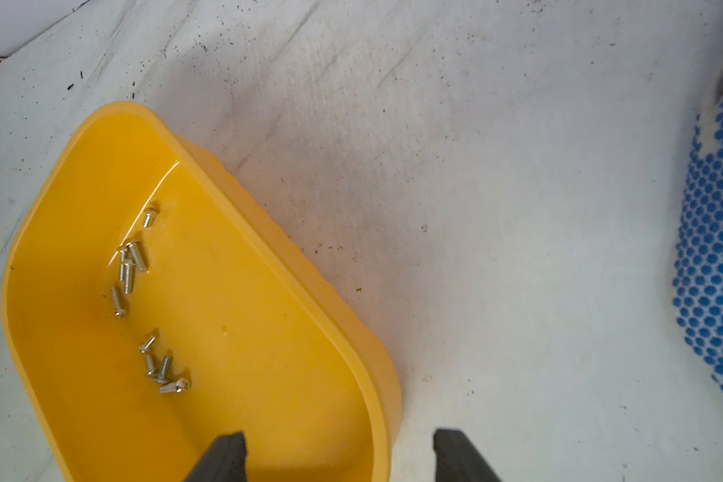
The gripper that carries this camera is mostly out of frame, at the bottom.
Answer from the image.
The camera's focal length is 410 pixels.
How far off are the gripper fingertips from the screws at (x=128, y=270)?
259 mm
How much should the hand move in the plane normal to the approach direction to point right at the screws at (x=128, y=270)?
left by 156 mm; down by 75 mm
